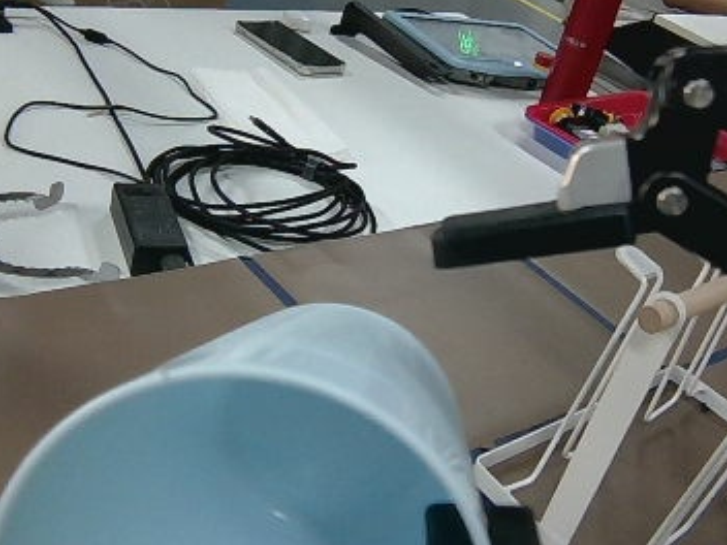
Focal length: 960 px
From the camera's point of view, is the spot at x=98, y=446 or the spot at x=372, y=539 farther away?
spot at x=372, y=539
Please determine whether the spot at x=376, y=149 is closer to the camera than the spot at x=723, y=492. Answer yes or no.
no
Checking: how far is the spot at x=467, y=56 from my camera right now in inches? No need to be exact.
55
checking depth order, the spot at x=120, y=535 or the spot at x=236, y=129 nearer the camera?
spot at x=120, y=535
